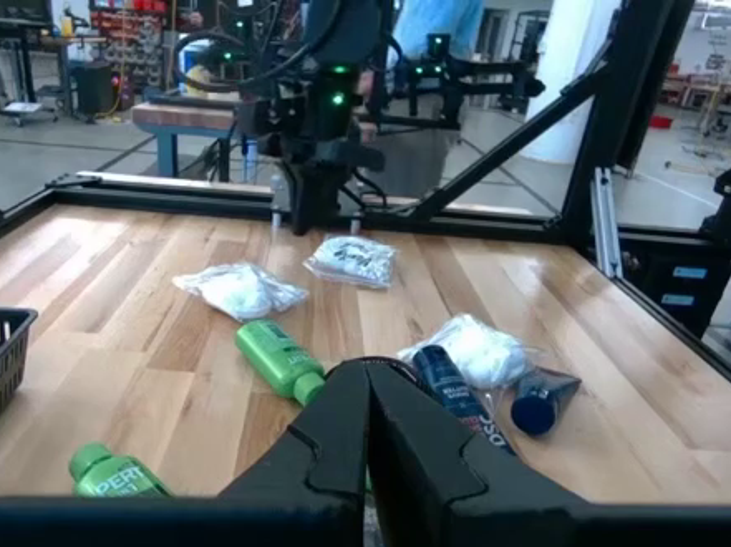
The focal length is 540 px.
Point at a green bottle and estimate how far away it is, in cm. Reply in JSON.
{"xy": [294, 373], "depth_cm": 37.7}
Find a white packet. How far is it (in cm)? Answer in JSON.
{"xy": [237, 287], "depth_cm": 49.8}
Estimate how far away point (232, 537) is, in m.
0.035
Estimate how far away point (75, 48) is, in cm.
407.3
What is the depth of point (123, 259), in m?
0.592
